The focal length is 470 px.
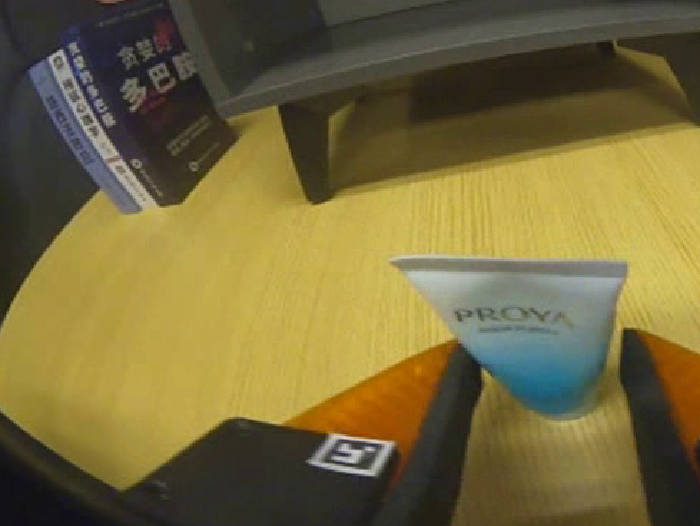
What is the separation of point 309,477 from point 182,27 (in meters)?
0.346

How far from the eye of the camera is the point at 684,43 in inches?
11.09

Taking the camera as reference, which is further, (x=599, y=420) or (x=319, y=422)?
(x=599, y=420)

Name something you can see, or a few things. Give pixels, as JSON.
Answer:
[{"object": "tube", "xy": [527, 331]}]

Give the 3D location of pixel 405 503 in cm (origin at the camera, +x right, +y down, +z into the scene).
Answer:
(0.5, 5.3, 8.0)

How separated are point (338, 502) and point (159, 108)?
1.881ft

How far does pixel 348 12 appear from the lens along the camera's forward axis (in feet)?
1.922

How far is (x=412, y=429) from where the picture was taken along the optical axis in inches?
4.25

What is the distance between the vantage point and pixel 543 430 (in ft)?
0.639

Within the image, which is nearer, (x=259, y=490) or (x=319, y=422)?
(x=259, y=490)

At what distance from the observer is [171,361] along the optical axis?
13.57 inches

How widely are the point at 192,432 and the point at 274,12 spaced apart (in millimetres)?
445

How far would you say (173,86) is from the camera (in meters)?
0.552

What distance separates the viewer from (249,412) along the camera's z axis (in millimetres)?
283

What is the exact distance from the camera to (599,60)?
501 mm

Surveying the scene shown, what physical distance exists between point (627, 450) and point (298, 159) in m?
0.351

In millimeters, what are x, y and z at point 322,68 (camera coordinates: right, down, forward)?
(-32, -170, 346)

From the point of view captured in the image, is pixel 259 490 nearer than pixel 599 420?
Yes
